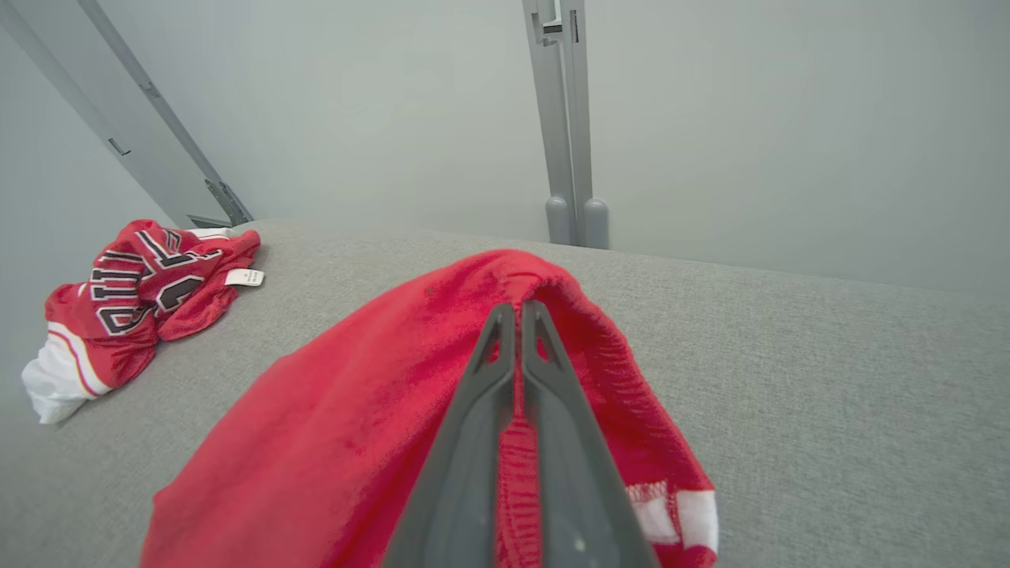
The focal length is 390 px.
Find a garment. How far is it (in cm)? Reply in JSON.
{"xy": [152, 297], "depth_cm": 35.4}
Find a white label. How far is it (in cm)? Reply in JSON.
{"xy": [243, 277], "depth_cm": 39.8}
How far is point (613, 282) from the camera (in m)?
0.322
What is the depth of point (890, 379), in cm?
21.7
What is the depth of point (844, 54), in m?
0.382
